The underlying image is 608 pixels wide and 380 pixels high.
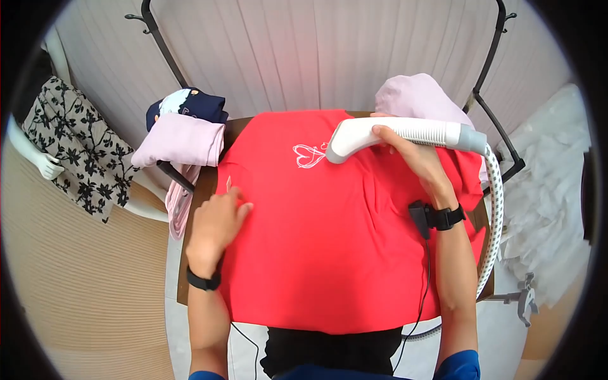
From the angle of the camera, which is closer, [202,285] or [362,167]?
[202,285]

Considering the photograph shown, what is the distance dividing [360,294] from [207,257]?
0.883 feet

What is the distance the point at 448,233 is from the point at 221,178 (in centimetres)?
49.2

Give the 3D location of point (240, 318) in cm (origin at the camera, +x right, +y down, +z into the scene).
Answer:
(-11.7, 24.3, 31.9)

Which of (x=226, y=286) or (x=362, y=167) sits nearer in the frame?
(x=226, y=286)

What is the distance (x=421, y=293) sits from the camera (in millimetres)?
294

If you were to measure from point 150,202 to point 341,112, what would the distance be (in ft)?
4.12

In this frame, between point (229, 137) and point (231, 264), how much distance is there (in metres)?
0.36

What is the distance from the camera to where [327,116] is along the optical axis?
0.49 metres

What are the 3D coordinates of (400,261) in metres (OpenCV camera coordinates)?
(0.198, 0.128, 0.327)

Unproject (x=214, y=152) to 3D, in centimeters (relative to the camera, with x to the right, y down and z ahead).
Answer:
(-18.6, -9.5, 39.6)

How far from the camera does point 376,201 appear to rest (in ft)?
1.23

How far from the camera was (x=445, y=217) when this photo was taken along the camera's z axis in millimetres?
237

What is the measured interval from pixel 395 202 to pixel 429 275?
0.17 metres

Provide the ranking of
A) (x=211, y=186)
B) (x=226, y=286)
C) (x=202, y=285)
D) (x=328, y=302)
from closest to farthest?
(x=202, y=285), (x=328, y=302), (x=226, y=286), (x=211, y=186)

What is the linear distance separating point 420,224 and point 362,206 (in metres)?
0.12

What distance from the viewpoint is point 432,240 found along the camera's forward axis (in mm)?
285

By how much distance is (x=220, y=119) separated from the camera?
45.5 centimetres

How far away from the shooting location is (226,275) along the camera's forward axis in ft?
1.17

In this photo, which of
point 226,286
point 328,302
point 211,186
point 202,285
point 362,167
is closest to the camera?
point 202,285

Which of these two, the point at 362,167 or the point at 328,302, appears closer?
the point at 328,302

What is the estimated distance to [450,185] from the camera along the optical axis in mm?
229

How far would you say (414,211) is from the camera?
29.8 cm
